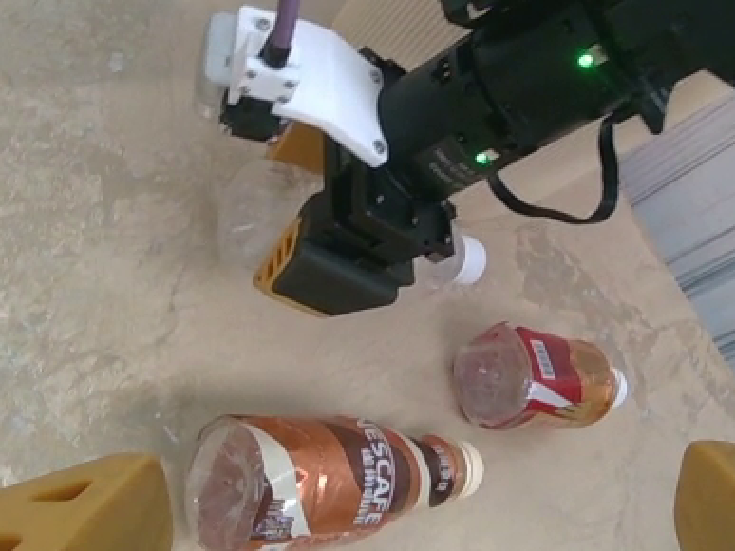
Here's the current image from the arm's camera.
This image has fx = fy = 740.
Where in the image do you see the brown-labelled bottle, and how far from the camera (in centimeters)? Format: JSON Answer: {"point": [314, 479], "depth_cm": 30.2}
At which pixel can you see a red-labelled bottle, and how far away, in centimeters? Format: JSON Answer: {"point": [536, 373], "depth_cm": 42.9}
